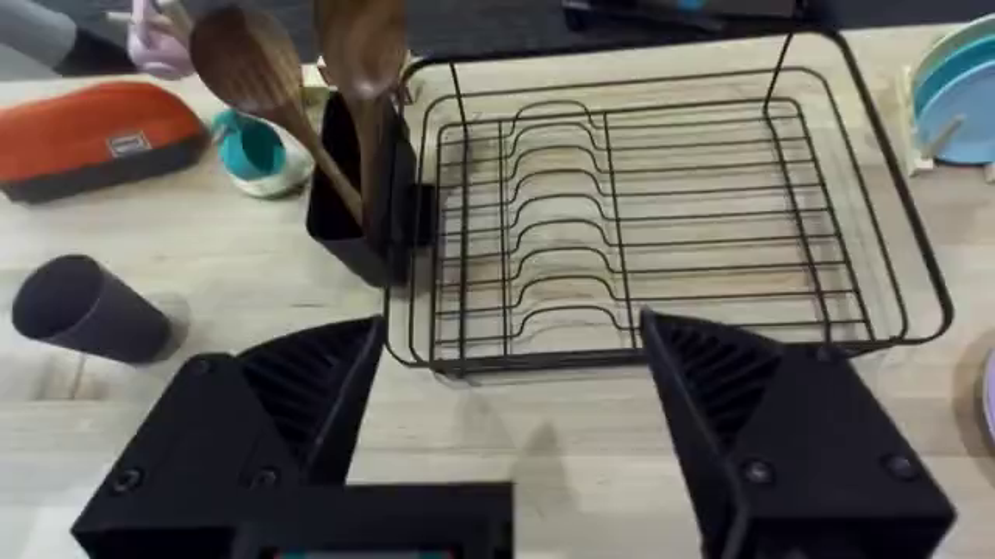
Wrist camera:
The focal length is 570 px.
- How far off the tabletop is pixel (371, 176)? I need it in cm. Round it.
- 12 cm.
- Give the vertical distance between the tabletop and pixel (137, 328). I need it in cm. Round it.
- 5 cm.
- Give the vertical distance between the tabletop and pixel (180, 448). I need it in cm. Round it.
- 39 cm.
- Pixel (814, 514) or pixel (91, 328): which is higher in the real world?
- Pixel (814, 514).
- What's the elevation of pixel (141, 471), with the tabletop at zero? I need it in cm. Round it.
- 39 cm.
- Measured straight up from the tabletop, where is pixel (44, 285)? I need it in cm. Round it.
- 9 cm.
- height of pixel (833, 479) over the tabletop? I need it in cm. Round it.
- 38 cm.
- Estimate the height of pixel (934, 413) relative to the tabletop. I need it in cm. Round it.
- 0 cm.
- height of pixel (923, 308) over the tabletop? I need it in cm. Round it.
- 0 cm.
